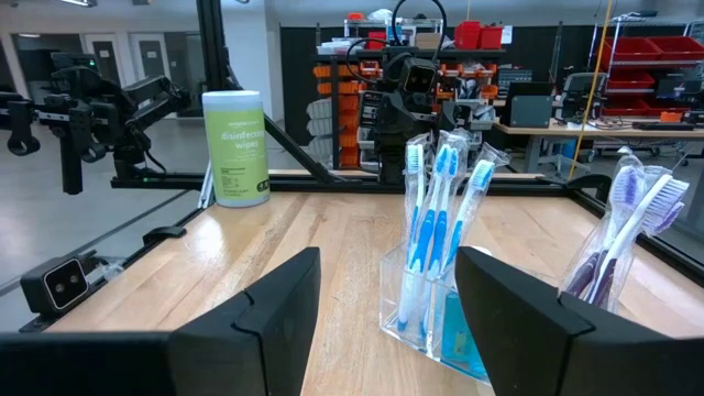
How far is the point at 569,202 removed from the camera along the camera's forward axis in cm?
69.4

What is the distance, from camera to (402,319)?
0.339 m

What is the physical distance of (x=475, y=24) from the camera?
206.3cm

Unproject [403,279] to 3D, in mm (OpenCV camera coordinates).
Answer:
(48, 78, 341)

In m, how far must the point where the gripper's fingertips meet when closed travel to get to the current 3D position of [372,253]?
0.400

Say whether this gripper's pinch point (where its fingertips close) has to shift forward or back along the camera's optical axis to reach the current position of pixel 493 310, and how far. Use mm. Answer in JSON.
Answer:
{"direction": "back", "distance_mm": 27}

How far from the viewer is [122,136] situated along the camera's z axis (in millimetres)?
715

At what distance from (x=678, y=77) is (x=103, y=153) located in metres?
5.343

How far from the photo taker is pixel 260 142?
2.191 feet

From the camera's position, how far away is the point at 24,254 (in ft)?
7.625

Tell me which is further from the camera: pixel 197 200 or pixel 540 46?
pixel 540 46

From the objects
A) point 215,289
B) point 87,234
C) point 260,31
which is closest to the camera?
point 215,289

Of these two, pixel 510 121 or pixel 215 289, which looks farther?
pixel 510 121

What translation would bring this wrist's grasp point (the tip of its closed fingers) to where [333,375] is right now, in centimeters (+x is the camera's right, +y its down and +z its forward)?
(-2.7, 13.1, 18.9)

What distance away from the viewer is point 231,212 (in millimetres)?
653

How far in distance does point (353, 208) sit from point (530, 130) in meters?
1.813

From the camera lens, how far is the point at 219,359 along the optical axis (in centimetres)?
4.4

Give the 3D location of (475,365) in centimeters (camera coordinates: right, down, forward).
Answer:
(10.2, 14.0, 29.5)

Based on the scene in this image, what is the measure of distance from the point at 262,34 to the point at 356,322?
5.637m

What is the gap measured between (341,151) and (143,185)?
2.063m

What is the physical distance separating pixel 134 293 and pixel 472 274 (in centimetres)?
44.1

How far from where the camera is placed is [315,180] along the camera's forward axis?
0.788 meters

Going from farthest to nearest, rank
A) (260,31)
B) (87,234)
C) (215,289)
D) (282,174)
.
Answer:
(260,31) > (87,234) > (282,174) > (215,289)

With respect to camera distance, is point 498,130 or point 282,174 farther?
point 498,130

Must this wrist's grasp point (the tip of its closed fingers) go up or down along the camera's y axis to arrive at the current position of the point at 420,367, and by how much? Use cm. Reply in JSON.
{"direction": "down", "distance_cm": 12.9}

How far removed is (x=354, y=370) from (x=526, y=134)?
212.8 cm

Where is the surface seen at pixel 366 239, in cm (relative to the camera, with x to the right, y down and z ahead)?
(2.0, 6.2, 54.7)
